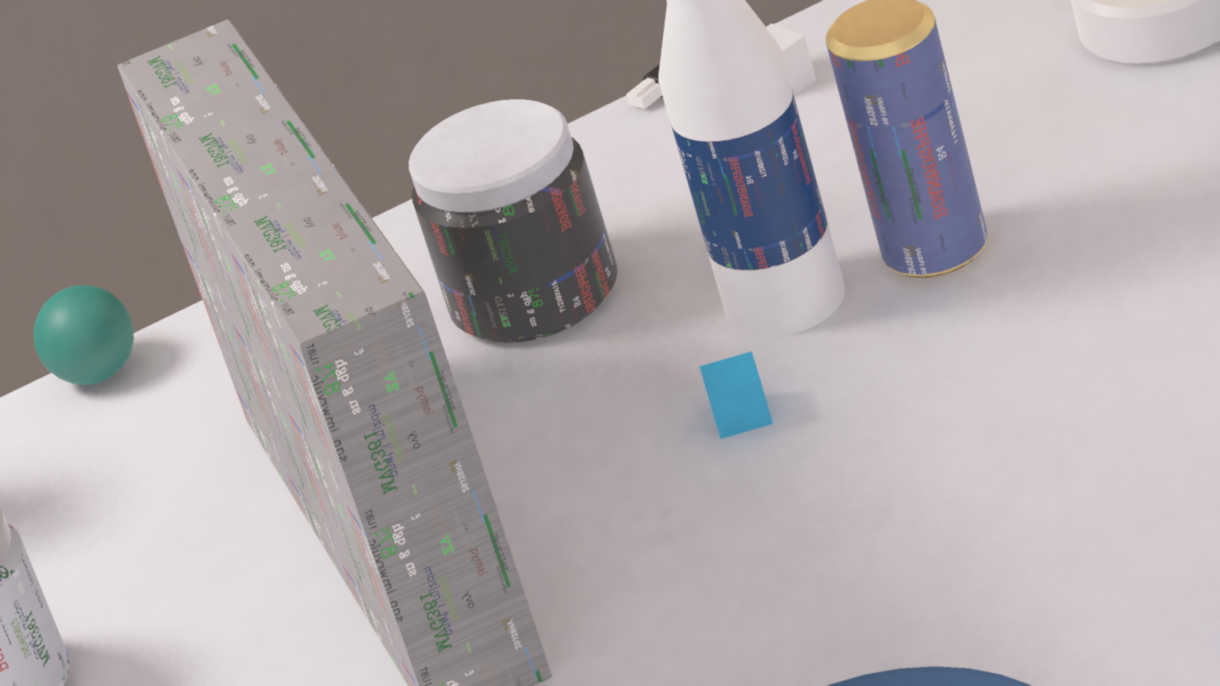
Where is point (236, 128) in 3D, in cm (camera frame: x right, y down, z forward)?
(-16.9, -9.7, 204.6)

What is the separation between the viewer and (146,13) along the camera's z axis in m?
2.660

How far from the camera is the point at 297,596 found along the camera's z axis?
2107 millimetres

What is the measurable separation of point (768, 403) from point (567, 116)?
708 millimetres

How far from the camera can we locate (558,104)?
281.4 cm

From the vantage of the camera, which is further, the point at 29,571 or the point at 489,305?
the point at 489,305

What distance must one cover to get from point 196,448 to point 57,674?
7.42 inches

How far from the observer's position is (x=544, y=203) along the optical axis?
219.5cm

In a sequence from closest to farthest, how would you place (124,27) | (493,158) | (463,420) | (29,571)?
(463,420), (29,571), (493,158), (124,27)

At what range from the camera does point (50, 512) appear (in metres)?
2.218

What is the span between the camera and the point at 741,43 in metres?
2.107

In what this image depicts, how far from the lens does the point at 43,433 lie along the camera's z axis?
7.479 ft

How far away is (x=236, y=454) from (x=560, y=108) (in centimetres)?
64.9

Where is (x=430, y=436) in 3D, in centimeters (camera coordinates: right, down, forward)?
(-7.7, 4.0, 192.6)

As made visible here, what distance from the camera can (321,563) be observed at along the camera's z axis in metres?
2.125

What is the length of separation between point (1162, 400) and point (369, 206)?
2.728 ft

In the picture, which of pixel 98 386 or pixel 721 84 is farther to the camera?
pixel 98 386
